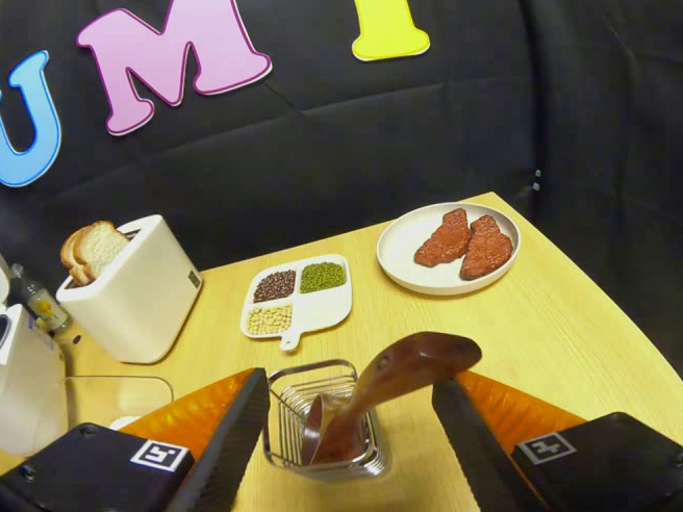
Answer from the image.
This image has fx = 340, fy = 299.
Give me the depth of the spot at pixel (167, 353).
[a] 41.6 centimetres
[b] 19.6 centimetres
[a] 41.6 centimetres
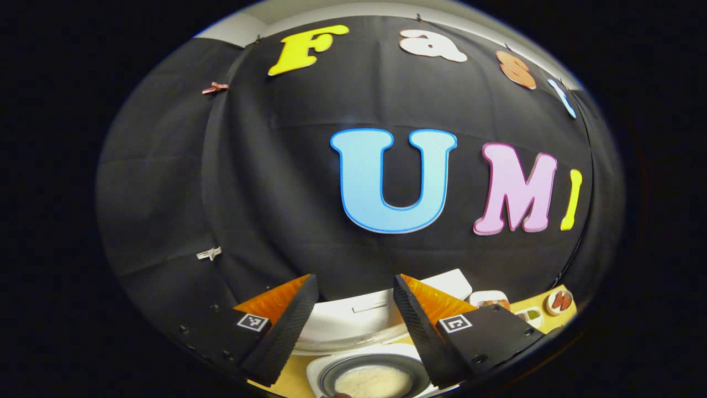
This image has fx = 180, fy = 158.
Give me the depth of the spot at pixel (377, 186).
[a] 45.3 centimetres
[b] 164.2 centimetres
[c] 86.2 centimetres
[a] 45.3 centimetres
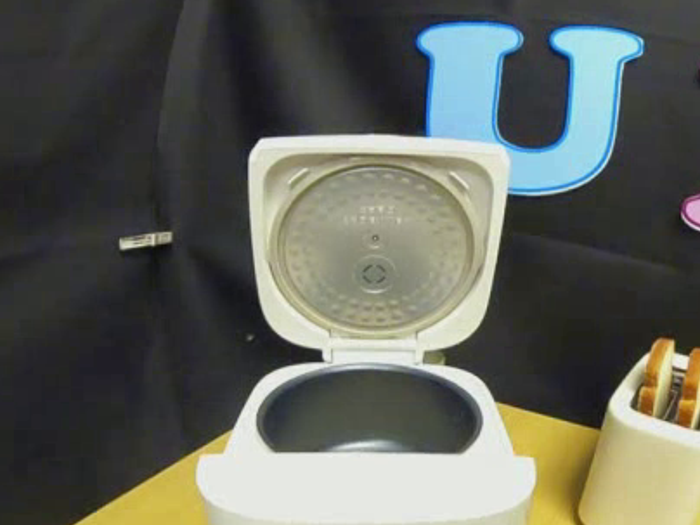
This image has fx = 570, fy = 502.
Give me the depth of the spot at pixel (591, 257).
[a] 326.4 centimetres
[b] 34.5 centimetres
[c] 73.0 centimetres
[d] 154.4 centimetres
[c] 73.0 centimetres
